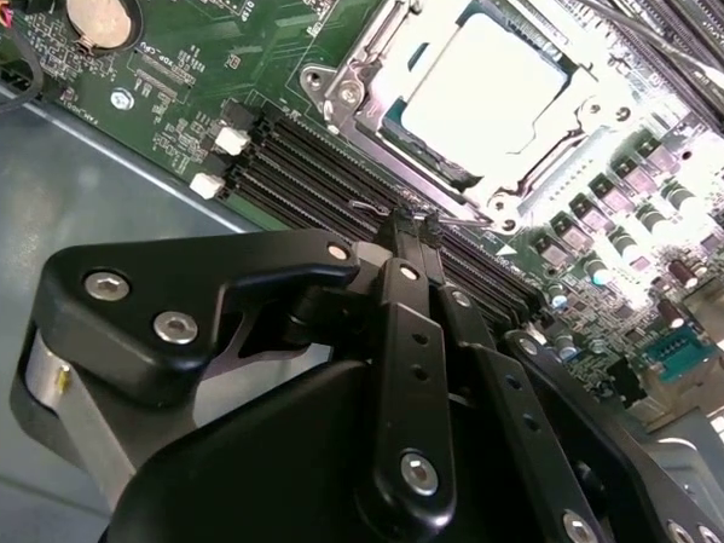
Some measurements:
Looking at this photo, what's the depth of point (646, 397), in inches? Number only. 8.4
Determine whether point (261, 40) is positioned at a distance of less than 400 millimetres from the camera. Yes.
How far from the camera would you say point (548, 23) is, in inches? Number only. 5.9
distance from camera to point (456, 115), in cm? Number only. 16.2
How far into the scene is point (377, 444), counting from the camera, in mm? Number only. 64
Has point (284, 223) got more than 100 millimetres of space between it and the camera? Yes.
